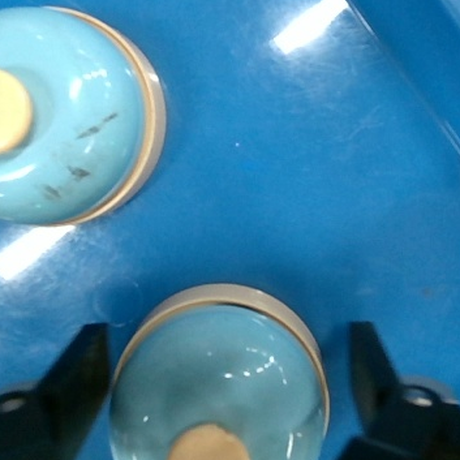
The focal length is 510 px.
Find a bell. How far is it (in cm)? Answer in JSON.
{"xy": [220, 387], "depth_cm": 12.3}
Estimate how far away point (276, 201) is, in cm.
15.7
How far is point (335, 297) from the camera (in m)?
0.158
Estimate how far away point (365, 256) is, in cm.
15.7
